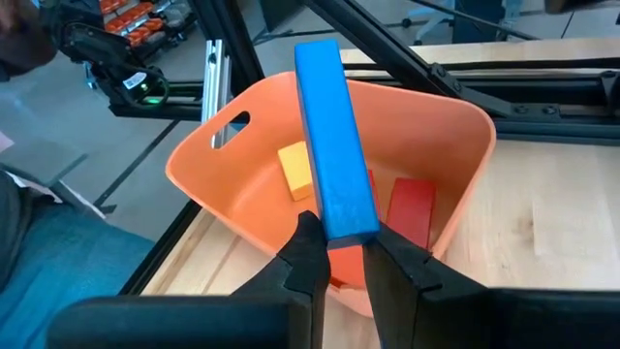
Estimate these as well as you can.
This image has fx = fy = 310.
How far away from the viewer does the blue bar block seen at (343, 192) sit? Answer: 3.3 inches.
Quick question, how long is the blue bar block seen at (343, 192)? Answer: 2.5 inches.
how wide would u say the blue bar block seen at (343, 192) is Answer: 0.6 inches.
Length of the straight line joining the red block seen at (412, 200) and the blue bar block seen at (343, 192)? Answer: 6.9 inches.
